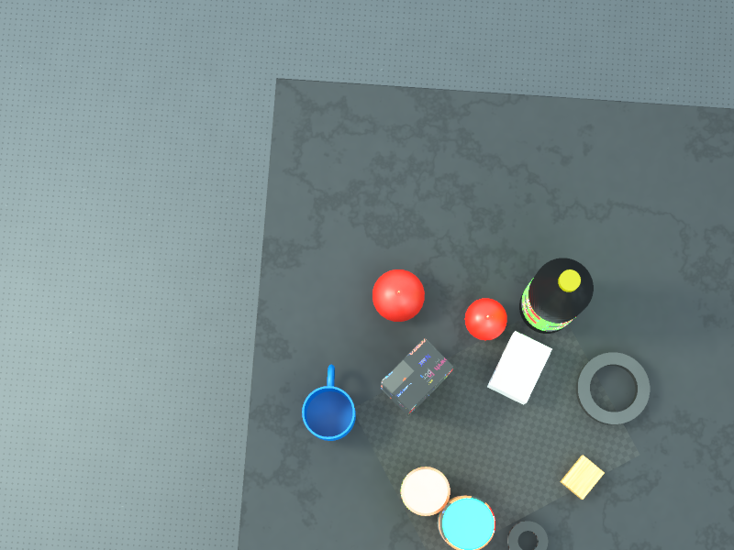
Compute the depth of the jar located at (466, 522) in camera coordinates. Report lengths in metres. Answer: roughly 2.29 metres
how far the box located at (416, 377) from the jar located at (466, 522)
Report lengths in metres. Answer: roughly 0.23 metres
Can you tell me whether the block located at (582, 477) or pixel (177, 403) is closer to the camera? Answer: the block located at (582, 477)
